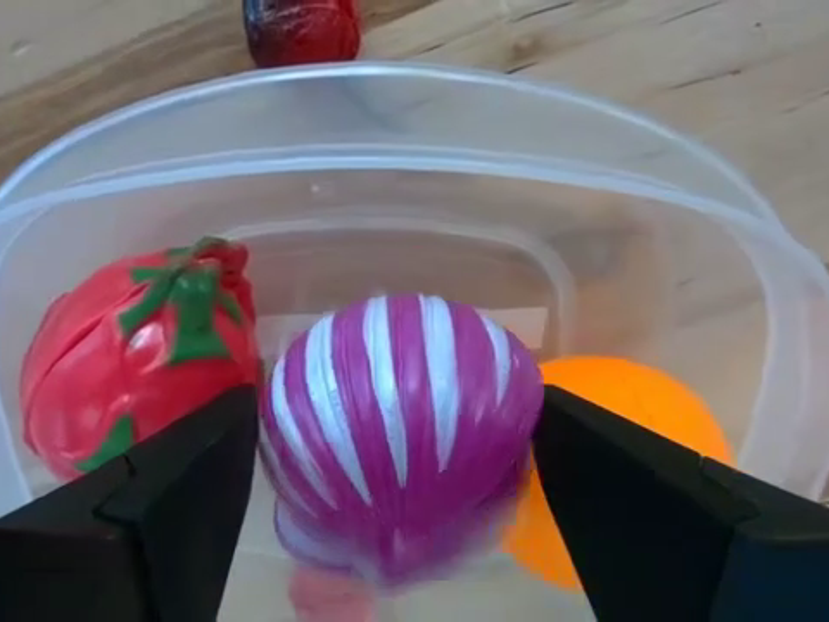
Someone says the purple-and-white striped onion is nearer to the camera than the tupperware. Are they right?

Yes.

Tap the orange fruit at (638,394) on its right side, camera view. Does the orange fruit at (638,394) end up closer or farther, relative to the tupperware?

Farther.

If the camera wanted to lean toward the tupperware, which way would it lean, left or right?

Right.

Suppose a toss meant for the purple-and-white striped onion hit the orange fruit at (638,394) instead. Did it go wide to the left or right of the target, as seen by the camera?

Right.

Which wording, farther from or closer to, turns 'the tupperware is ___ the lens than the purple-and-white striped onion' into an incorrect statement?

Closer to.

If a printer prints this photo starting from its bottom edge, which of the orange fruit at (638,394) or the tupperware gets printed first?

The orange fruit.

